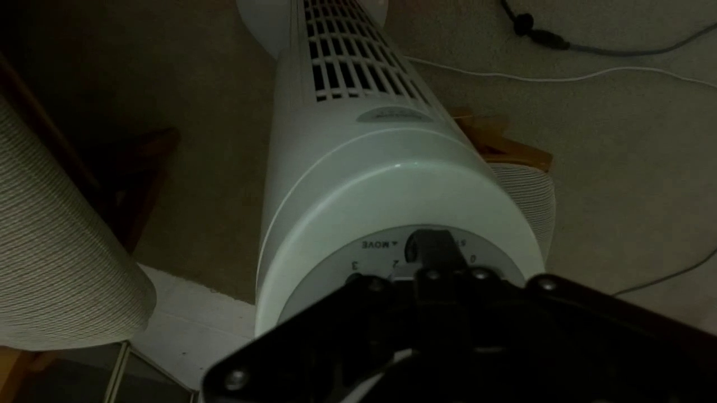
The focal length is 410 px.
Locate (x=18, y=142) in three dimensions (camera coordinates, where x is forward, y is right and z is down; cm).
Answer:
(41.9, -35.0, -6.2)

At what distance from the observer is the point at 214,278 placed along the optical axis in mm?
1155

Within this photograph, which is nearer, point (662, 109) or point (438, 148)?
point (438, 148)

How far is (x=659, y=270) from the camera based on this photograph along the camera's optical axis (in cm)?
143.6

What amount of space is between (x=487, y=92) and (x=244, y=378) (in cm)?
96.3

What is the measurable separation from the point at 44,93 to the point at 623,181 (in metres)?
1.429

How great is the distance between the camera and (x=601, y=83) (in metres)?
0.972

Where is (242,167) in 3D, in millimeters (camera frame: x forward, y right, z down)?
(992, -289, -88)

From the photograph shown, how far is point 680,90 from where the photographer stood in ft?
3.327

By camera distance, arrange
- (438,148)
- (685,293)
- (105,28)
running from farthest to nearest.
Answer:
1. (685,293)
2. (105,28)
3. (438,148)

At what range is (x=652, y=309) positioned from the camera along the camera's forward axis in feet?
5.124

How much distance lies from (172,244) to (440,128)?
1034 mm

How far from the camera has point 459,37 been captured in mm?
867

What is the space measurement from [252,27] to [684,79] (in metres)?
1.014

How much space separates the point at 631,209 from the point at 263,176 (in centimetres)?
108.2

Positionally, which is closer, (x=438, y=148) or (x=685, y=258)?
(x=438, y=148)

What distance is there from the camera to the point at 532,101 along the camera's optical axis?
976mm

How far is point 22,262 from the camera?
1.470ft

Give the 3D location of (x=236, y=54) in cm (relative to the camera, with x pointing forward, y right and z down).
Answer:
(83.8, -25.6, -30.4)

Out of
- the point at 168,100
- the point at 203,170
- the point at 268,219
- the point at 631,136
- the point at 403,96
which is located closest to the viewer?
the point at 268,219

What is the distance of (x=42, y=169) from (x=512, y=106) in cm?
90.3

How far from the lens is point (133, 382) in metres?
1.239

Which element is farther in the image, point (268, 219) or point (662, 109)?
point (662, 109)
